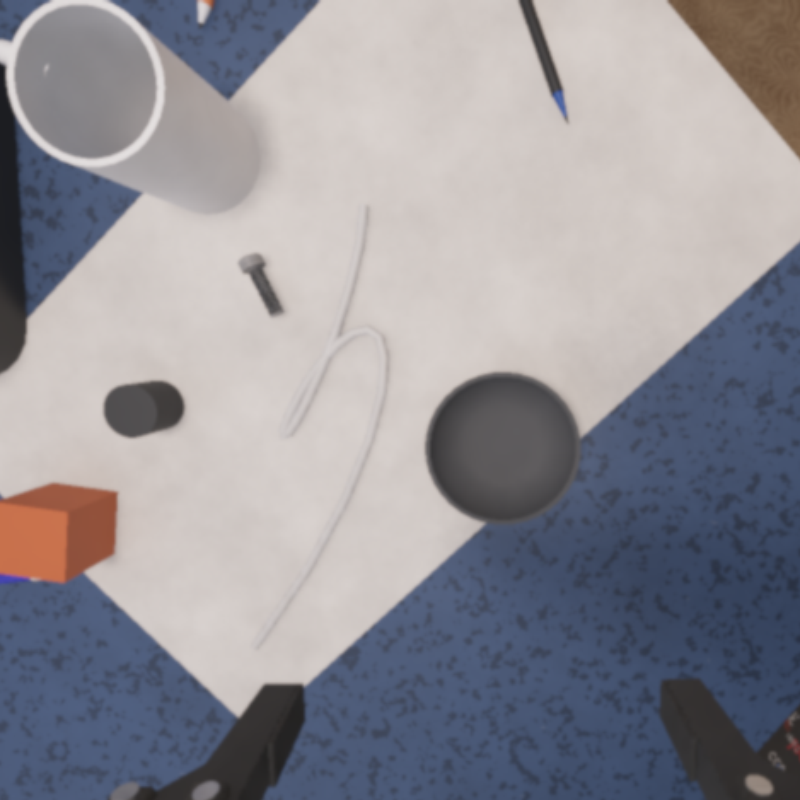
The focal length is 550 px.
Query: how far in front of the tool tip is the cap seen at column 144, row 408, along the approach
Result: The forward offset of the cap seen at column 144, row 408 from the gripper's fingertips along the gripper's axis is 20.3 cm.
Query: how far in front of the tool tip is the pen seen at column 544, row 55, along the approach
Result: The forward offset of the pen seen at column 544, row 55 from the gripper's fingertips along the gripper's axis is 21.9 cm.
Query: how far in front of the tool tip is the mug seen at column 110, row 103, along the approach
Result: The forward offset of the mug seen at column 110, row 103 from the gripper's fingertips along the gripper's axis is 19.1 cm.
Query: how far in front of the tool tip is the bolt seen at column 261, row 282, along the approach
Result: The forward offset of the bolt seen at column 261, row 282 from the gripper's fingertips along the gripper's axis is 22.0 cm.
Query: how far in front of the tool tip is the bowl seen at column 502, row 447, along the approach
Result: The forward offset of the bowl seen at column 502, row 447 from the gripper's fingertips along the gripper's axis is 22.3 cm.
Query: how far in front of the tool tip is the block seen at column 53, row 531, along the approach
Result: The forward offset of the block seen at column 53, row 531 from the gripper's fingertips along the gripper's axis is 19.0 cm.
